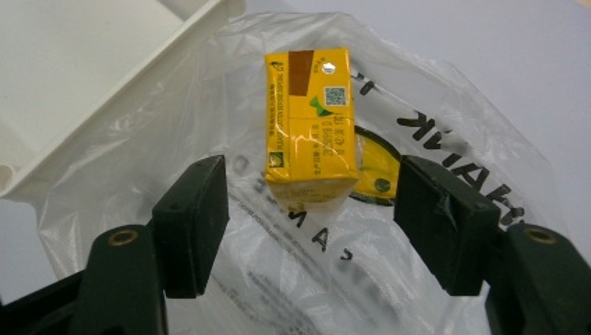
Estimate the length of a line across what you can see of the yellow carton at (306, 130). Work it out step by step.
Real size: about 3.9 cm
Opposite edges: (266, 134), (355, 127)
Size in pixels = sqrt((355 - 266)^2 + (134 - 127)^2) = 89 px
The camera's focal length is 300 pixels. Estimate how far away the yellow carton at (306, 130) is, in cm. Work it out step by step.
Depth = focal length * real size / size in pixels = 300 * 3.9 / 89 = 13.1 cm
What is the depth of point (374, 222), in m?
0.224
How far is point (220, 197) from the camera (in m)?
0.094
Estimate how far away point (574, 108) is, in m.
0.243
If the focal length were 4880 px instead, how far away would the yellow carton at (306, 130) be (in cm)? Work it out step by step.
Depth = focal length * real size / size in pixels = 4880 * 3.9 / 89 = 213.8 cm
